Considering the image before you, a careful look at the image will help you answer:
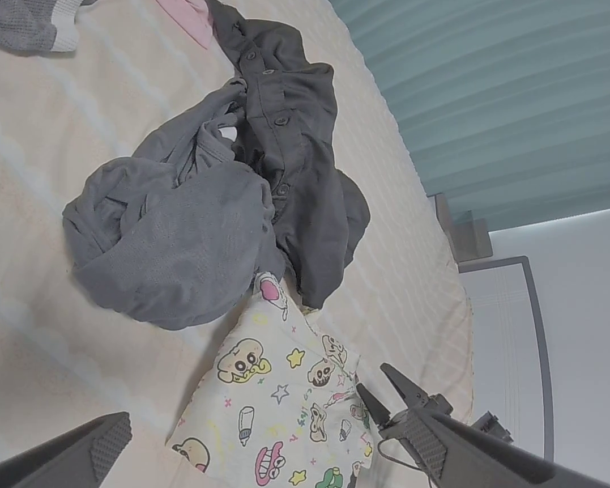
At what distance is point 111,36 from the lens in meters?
0.227

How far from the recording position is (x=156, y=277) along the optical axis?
0.508ft

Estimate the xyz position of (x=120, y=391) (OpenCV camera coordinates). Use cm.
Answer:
(-13.4, 10.7, 17.3)

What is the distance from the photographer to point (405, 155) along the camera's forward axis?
1.230 metres

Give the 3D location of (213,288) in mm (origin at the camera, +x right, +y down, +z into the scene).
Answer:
(-61, 30, 189)

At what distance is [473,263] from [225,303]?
6.114ft

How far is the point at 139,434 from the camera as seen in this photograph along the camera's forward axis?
17.3 centimetres

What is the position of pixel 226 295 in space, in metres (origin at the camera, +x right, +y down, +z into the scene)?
(-0.056, 0.036, 0.203)

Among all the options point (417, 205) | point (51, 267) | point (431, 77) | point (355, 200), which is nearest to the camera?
point (51, 267)

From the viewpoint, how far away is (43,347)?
13.7 cm

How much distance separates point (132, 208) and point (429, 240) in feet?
4.017

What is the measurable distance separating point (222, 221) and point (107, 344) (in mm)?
124

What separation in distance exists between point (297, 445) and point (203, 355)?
0.472ft

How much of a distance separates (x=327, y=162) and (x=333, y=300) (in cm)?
23.2

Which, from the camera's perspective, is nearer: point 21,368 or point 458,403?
point 21,368

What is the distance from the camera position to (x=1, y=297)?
12.2 centimetres

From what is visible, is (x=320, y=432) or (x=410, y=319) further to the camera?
(x=410, y=319)

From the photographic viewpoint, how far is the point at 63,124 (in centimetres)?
17.9

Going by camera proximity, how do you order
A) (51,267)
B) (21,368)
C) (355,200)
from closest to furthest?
(21,368) < (51,267) < (355,200)

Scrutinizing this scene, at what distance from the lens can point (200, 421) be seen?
0.611 ft

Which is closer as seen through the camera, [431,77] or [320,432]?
[320,432]

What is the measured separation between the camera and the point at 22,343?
0.415ft

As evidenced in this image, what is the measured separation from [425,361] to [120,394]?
0.885 m
